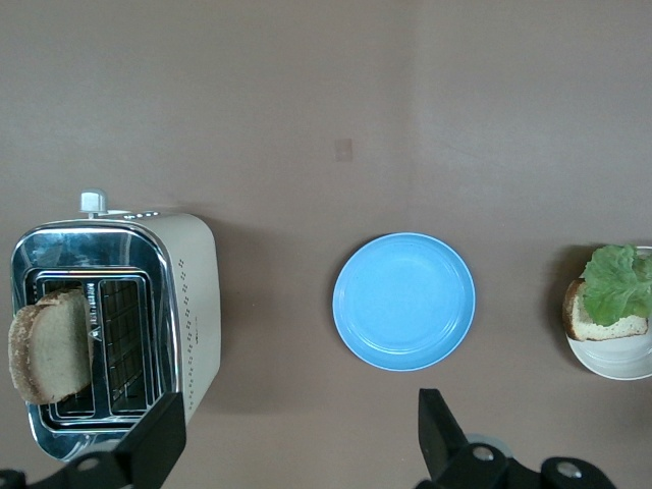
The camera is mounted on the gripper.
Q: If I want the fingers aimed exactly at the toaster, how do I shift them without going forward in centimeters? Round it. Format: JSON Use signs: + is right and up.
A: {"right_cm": -16, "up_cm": 3}
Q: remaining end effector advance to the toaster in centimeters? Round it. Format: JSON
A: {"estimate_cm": 21}
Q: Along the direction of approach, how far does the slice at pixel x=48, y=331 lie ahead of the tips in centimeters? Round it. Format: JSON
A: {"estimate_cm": 19}
